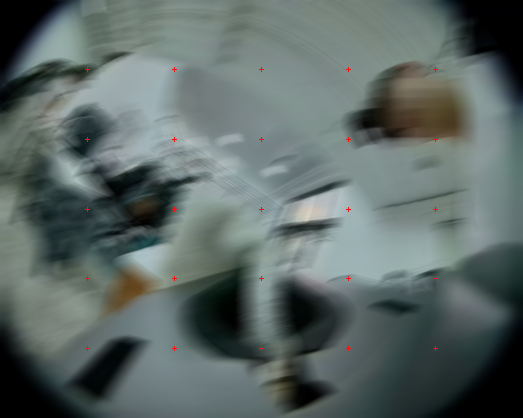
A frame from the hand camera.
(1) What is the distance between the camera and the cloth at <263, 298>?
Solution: Roughly 7 cm
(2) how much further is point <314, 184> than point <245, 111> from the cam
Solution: Roughly 132 cm
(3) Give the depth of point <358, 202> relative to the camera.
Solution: Roughly 288 cm
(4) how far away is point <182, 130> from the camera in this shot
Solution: Roughly 532 cm
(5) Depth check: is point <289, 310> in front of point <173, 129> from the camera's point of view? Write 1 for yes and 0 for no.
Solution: 1
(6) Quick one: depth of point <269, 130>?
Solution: Roughly 450 cm
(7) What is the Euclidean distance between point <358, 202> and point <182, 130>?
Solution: Roughly 836 cm
